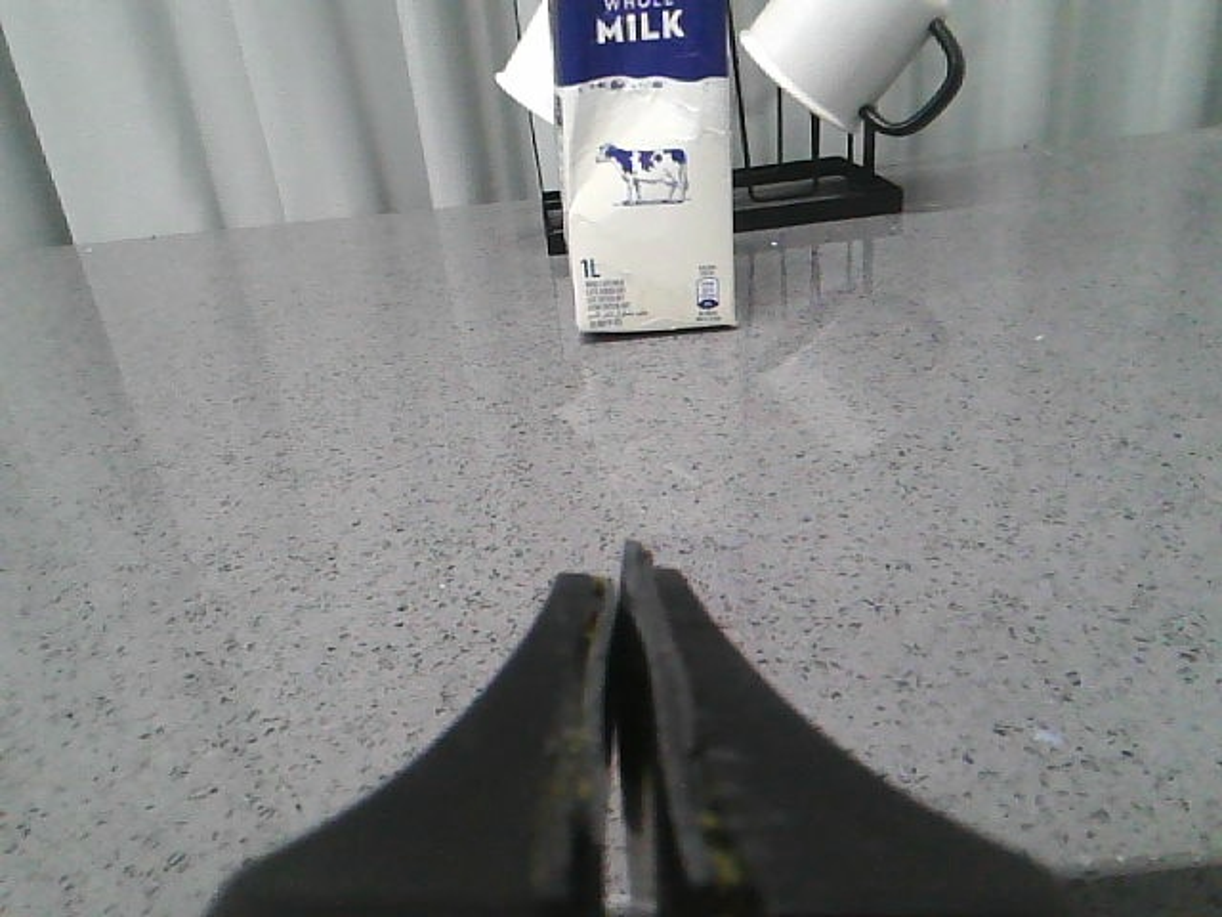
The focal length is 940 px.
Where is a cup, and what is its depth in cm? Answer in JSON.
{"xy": [833, 52], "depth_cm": 52.2}
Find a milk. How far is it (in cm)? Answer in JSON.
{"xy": [642, 67], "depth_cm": 38.2}
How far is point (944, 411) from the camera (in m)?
0.34
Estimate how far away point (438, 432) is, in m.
0.36
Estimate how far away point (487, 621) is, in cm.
25.0
